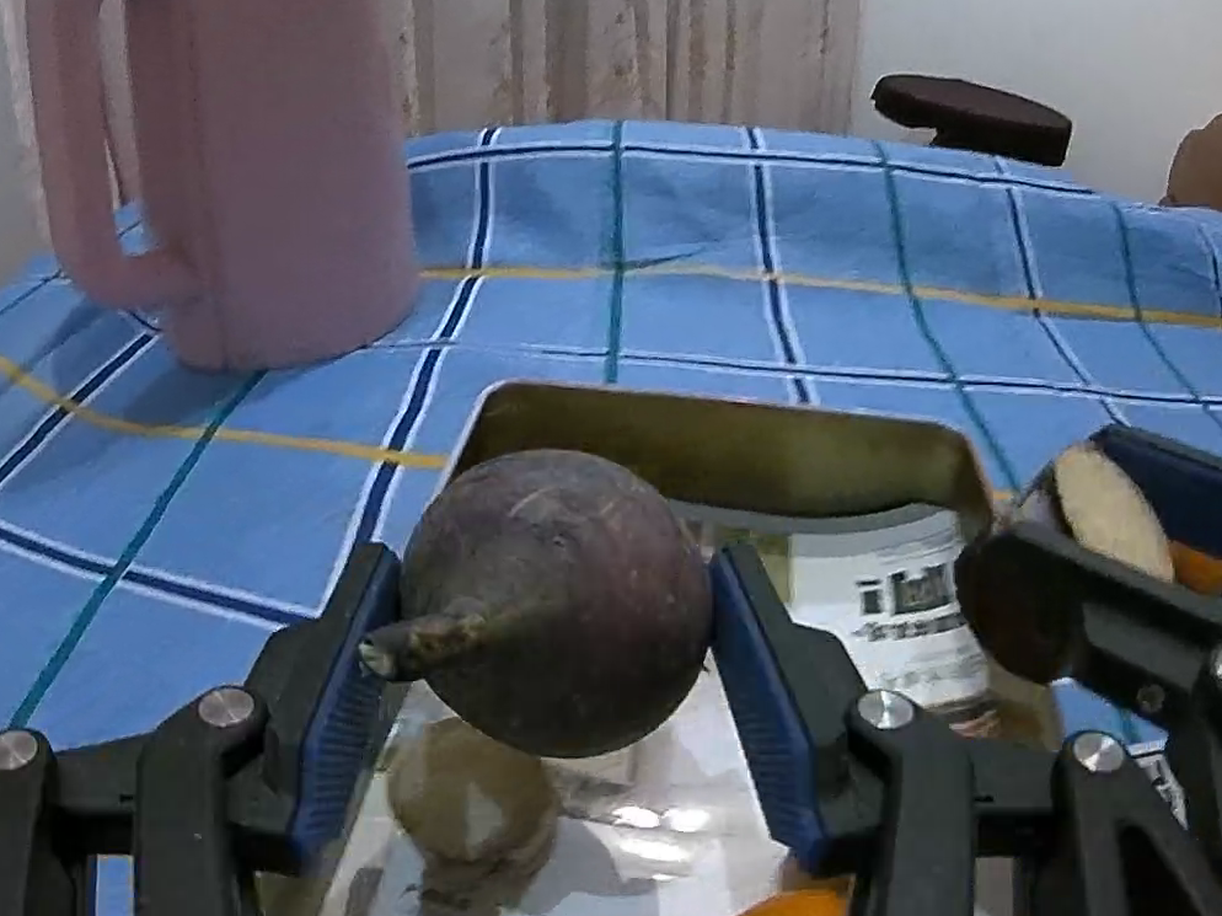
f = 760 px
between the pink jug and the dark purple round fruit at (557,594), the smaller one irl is the dark purple round fruit.
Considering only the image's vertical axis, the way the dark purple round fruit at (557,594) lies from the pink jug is down.
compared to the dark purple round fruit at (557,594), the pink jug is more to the left in this shot.
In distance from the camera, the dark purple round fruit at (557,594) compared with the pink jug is closer.
